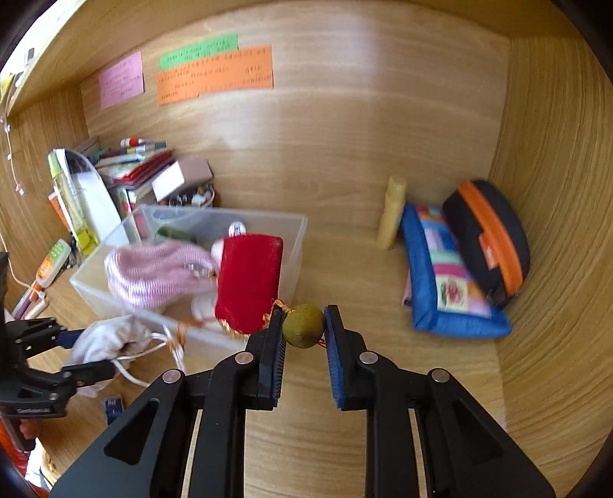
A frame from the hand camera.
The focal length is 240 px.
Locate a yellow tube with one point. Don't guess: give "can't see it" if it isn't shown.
(x=391, y=210)
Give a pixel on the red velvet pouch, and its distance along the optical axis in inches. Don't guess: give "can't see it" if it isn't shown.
(x=249, y=279), 5.5 in
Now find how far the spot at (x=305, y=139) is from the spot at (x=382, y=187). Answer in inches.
4.9
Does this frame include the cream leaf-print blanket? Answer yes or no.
No.
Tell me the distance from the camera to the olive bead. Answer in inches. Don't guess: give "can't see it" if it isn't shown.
3.9
